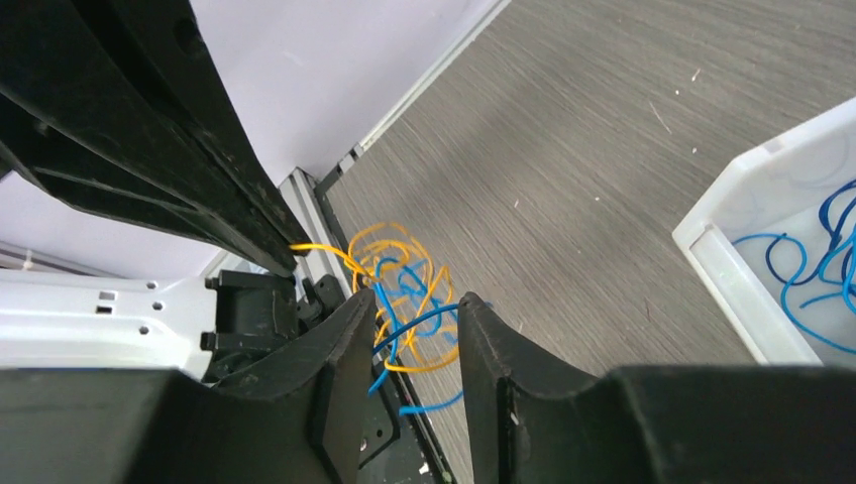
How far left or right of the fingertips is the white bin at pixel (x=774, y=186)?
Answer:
Measured left/right from the fingertips, the white bin at pixel (x=774, y=186) sits 19 cm right.
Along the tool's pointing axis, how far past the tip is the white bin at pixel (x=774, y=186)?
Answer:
The gripper's remaining advance to be level with the white bin at pixel (x=774, y=186) is 9 cm.
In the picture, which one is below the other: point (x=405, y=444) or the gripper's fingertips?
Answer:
Point (x=405, y=444) appears below the gripper's fingertips in the picture.
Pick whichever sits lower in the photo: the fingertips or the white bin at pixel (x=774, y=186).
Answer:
The fingertips are lower in the photo.
